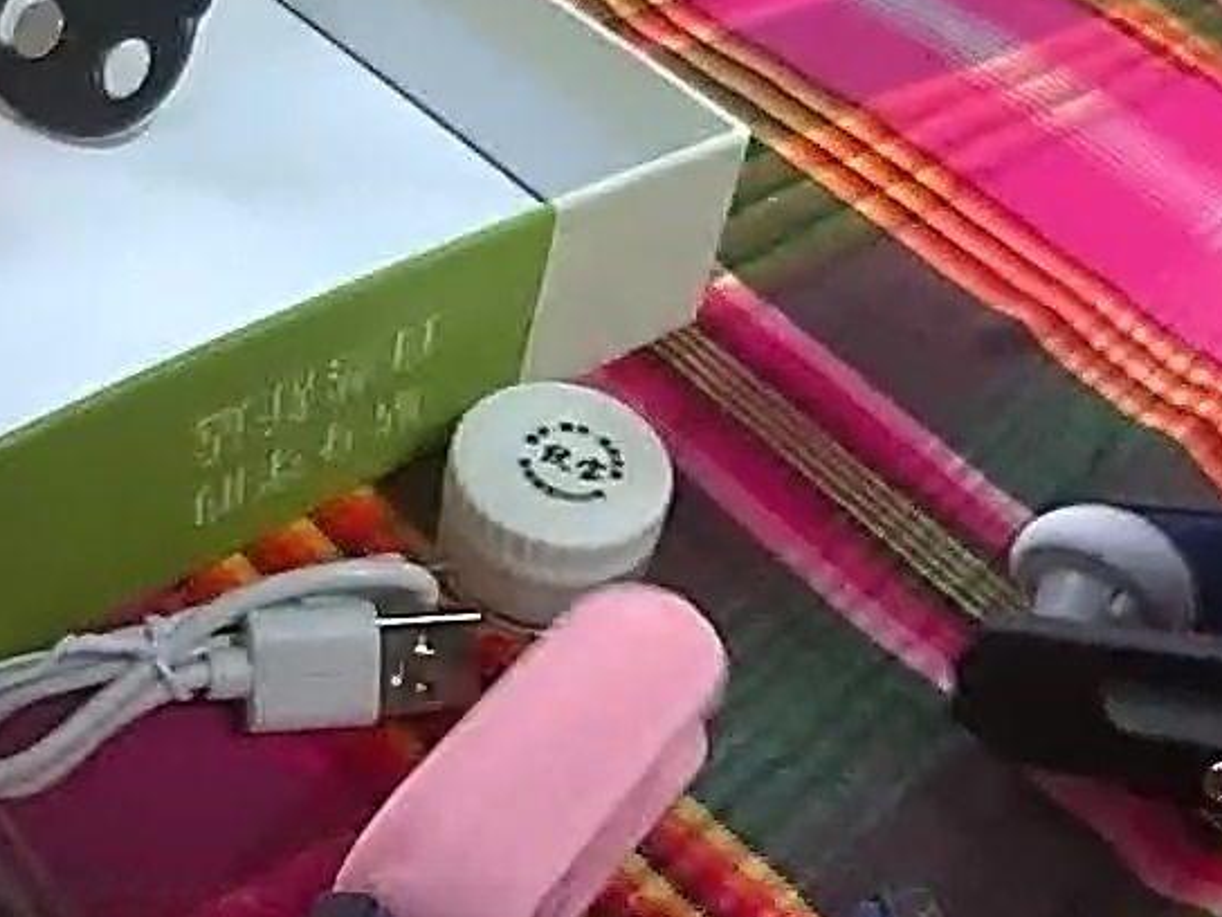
Query: Assuming the pink clip seen at (555, 776) stays put, should the white round cap seen at (555, 502) be carried down or up in the picture to reach it?
Result: down
Query: With the gripper camera view in mind, would the white round cap seen at (555, 502) be narrower than 2 inches? Return a boolean.
Result: true
